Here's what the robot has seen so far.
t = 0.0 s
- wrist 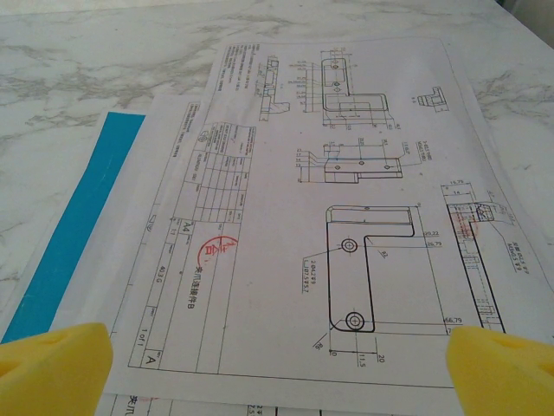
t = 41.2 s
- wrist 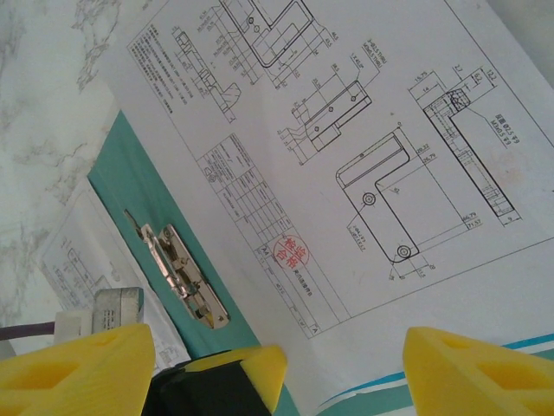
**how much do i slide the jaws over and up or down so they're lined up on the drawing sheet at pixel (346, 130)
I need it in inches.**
1.5 inches right and 1.3 inches up to line up with the drawing sheet at pixel (346, 130).

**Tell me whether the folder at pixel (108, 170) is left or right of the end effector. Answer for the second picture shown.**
Hmm, left.

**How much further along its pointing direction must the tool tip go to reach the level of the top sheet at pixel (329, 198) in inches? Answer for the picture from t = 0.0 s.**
About 4.5 inches along the axis.

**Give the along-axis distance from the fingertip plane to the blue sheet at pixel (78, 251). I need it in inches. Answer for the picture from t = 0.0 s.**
Estimated 3.4 inches.

